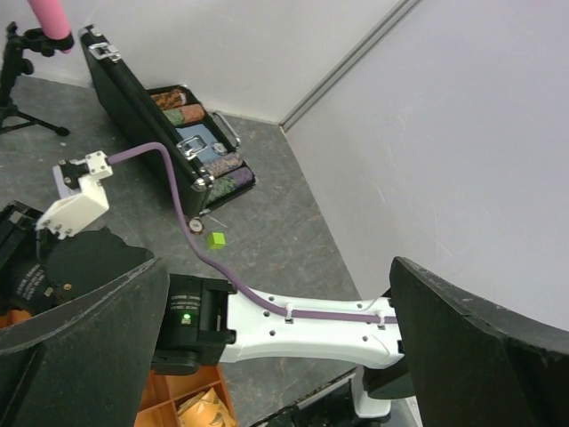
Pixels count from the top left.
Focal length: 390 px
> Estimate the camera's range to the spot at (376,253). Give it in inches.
40.0 in.
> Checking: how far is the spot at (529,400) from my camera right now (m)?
0.064 m.
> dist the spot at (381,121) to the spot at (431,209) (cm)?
26.3 cm.
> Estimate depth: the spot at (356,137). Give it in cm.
104.9 cm.
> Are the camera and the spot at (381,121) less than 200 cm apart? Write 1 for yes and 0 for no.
1
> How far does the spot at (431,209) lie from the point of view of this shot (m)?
0.914 m.
